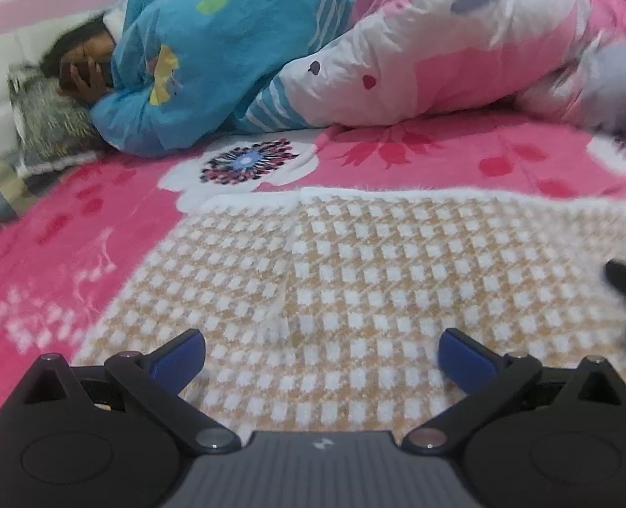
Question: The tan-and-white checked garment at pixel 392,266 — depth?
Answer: ~7.0 inches

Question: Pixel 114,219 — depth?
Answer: ~16.2 inches

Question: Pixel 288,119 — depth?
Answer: ~19.6 inches

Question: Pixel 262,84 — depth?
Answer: ~19.5 inches

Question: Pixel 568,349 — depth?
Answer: ~4.8 inches

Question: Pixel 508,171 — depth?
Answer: ~13.6 inches

